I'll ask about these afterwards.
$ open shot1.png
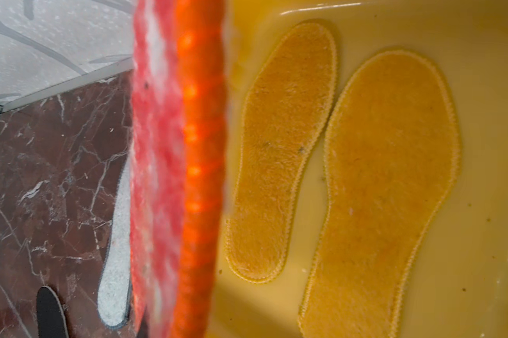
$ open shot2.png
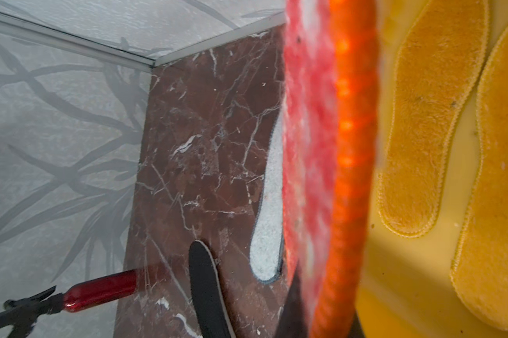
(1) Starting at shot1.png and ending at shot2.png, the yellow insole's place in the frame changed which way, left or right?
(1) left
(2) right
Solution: 2
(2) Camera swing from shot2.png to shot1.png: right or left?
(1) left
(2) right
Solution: 2
